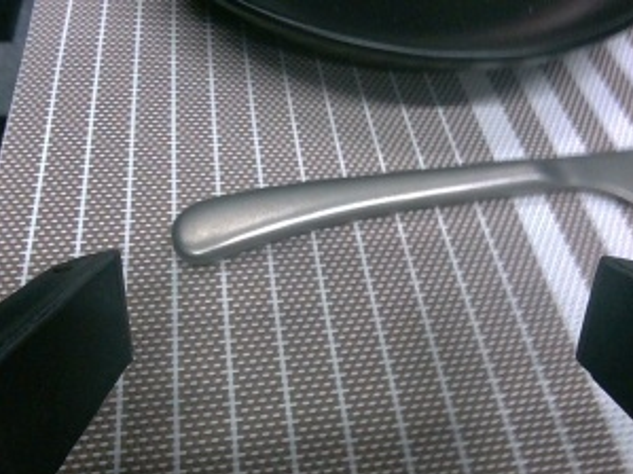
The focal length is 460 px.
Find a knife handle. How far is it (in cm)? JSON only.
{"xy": [227, 225], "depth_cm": 12.9}
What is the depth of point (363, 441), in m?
0.105
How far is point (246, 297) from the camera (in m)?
0.120
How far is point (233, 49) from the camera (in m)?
0.167
